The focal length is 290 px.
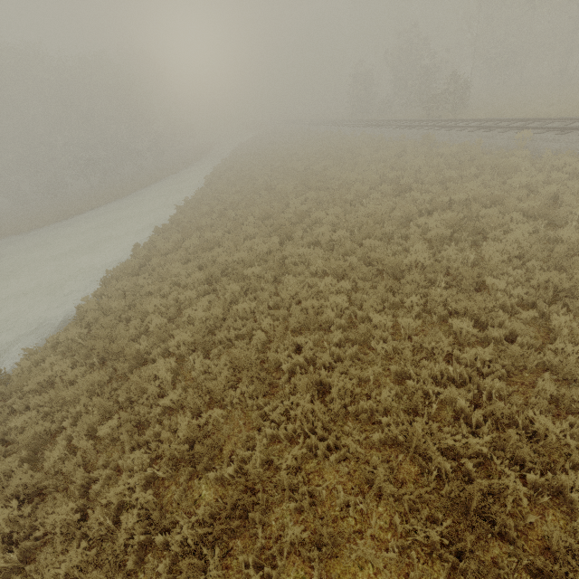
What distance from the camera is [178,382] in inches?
268

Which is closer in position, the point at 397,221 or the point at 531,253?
the point at 531,253

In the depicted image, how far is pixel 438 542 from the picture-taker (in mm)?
3713

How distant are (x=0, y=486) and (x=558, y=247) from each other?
12661 mm

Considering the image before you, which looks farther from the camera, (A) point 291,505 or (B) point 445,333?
(B) point 445,333

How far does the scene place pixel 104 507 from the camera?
188 inches

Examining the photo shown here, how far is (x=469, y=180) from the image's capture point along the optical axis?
12.4 meters

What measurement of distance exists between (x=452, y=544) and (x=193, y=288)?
30.6 feet

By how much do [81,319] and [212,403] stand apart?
694cm

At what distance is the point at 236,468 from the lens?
4.82 metres

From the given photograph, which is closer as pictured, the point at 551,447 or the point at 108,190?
the point at 551,447

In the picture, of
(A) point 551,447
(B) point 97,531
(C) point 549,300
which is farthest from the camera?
(C) point 549,300

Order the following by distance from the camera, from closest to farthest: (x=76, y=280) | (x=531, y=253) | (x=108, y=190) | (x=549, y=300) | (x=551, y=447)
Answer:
(x=551, y=447)
(x=549, y=300)
(x=531, y=253)
(x=76, y=280)
(x=108, y=190)

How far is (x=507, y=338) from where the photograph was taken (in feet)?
19.3

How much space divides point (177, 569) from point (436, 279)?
767 centimetres

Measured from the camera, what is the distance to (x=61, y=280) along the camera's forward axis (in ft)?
52.4
